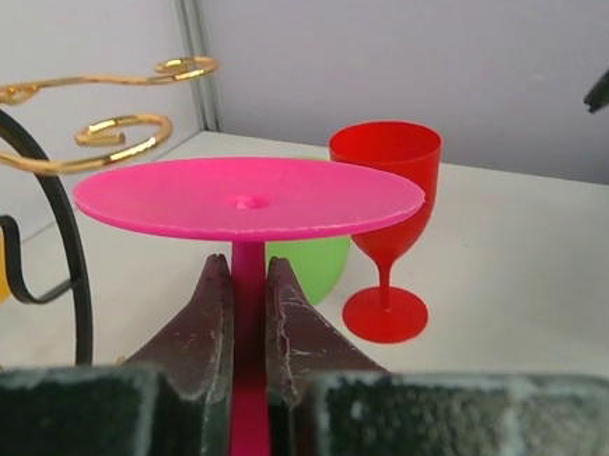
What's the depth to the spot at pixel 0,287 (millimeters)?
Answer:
It's about 391 millimeters away.
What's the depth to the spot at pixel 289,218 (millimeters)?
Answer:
It's about 99 millimeters away.
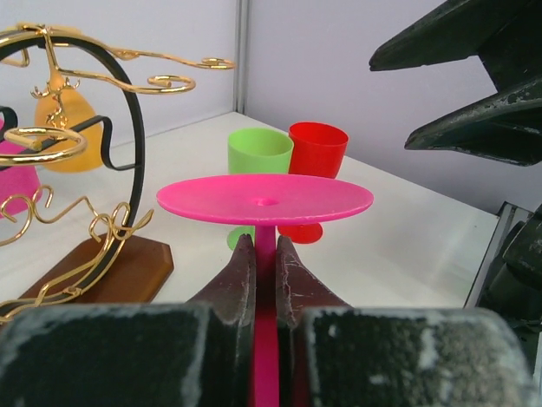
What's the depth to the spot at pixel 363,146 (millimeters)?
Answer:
It's about 824 millimeters away.
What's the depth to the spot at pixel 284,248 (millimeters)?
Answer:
It's about 126 millimeters away.
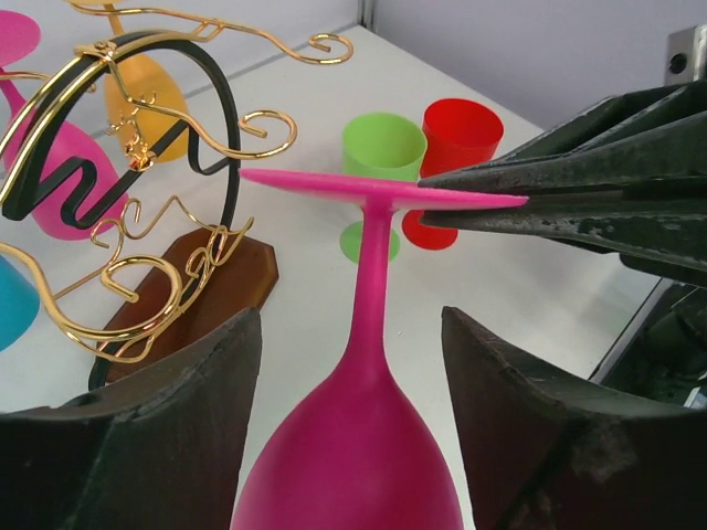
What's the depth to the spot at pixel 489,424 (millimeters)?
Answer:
It's about 97 millimeters away.
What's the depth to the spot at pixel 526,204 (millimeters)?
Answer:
It's about 112 millimeters away.
